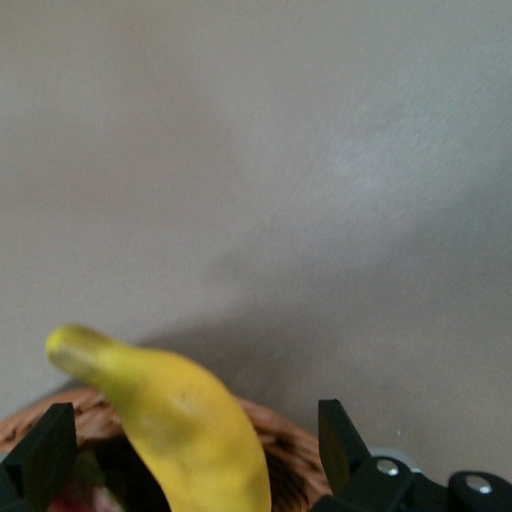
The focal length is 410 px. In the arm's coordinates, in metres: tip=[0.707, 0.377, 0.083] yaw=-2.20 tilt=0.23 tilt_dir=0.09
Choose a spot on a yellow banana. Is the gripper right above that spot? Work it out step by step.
Yellow banana: at (190, 431)
Going straight down, the gripper lands at: (197, 408)
Gap right in the picture: about 0.004 m
Gap up in the picture: about 0.001 m
Picture right, in the arm's axes = (cos(yaw), sin(yaw)) = (cos(-2.20), sin(-2.20)) = (-0.589, -0.808)
Picture up, in the arm's axes = (-sin(yaw), cos(yaw)) = (0.808, -0.589)
Move = gap right * picture right + gap up * picture up = 0.004 * (-0.589, -0.808) + 0.001 * (0.808, -0.589) = (-0.002, -0.004) m
Goal = tip + move = (0.707, 0.377) + (-0.002, -0.004) = (0.705, 0.373) m
Distance to move = sqrt((-0.002)^2 + (-0.004)^2) = 0.004 m
Lined up (within 0.02 m)? 0.004 < 0.02, so yes
